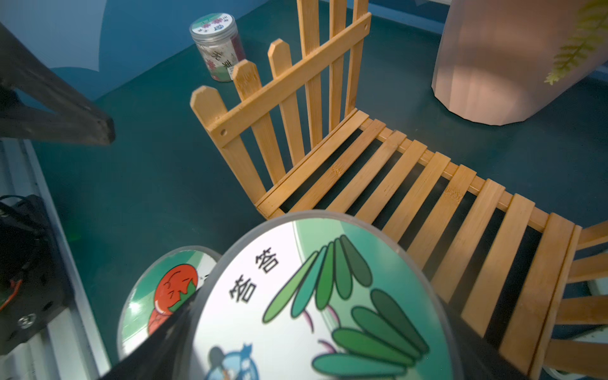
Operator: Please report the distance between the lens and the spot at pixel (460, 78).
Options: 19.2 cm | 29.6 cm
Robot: 29.6 cm
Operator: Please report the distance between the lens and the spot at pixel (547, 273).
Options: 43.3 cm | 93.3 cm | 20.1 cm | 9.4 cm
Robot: 20.1 cm
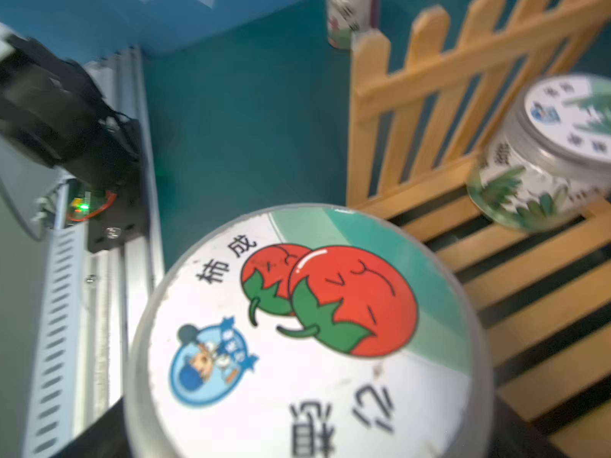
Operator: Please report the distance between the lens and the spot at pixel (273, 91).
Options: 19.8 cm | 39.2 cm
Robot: 39.2 cm
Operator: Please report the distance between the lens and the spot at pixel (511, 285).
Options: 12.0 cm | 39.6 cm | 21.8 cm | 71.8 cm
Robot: 21.8 cm
